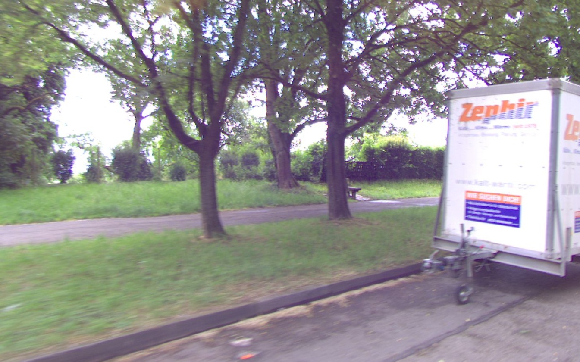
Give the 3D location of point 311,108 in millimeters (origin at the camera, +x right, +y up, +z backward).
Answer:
(632, 2032, -12325)

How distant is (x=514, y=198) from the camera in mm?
5044

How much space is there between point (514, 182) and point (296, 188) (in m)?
13.0

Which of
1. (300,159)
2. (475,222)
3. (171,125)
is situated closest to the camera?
(475,222)

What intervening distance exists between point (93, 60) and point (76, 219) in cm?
492

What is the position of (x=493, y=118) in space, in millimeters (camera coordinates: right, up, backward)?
(2488, 741, -5206)

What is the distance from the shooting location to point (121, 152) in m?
19.9

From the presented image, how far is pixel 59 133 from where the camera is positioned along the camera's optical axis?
27508 mm

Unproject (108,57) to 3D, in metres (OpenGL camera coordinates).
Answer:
(-3.85, 2.52, -8.96)

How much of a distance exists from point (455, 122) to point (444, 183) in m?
0.79

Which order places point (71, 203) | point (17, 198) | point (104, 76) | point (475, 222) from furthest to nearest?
1. point (17, 198)
2. point (71, 203)
3. point (104, 76)
4. point (475, 222)

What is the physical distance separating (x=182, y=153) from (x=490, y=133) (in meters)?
22.8

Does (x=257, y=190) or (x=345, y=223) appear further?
(x=257, y=190)

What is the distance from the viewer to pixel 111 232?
844 cm

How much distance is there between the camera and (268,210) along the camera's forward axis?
43.8 ft

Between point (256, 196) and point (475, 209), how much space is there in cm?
1074

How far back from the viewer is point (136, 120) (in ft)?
74.4

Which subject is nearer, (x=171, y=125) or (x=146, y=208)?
(x=171, y=125)

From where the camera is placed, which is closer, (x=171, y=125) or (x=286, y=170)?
(x=171, y=125)

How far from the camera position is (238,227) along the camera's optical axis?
8.75 meters

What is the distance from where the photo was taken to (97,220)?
35.6 ft

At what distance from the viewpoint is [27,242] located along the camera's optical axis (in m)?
7.31

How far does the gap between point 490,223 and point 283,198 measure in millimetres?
10952
